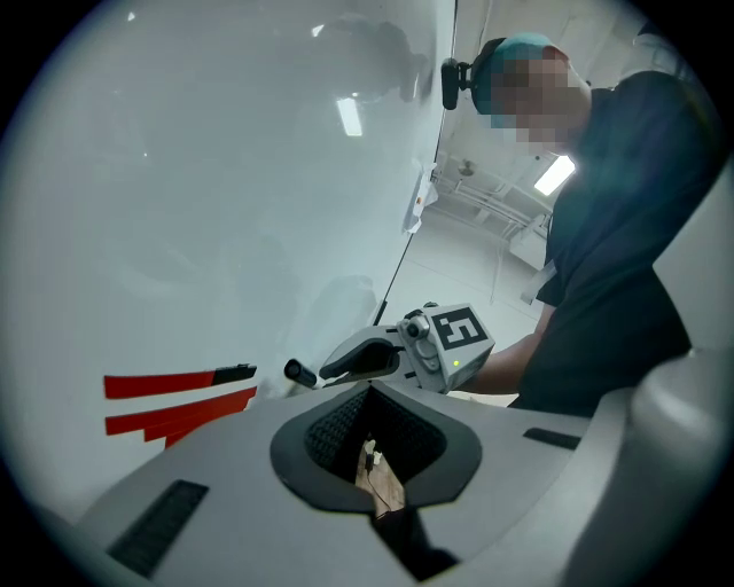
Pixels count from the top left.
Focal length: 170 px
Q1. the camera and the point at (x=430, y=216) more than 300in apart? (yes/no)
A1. no

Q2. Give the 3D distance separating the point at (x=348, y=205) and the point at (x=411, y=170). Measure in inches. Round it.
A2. 11in

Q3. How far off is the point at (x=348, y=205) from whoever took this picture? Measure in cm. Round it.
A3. 16cm

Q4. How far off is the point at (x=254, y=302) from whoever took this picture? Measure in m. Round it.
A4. 0.09m

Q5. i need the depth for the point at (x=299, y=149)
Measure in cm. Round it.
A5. 8cm

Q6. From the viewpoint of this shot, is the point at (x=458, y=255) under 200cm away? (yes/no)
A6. no

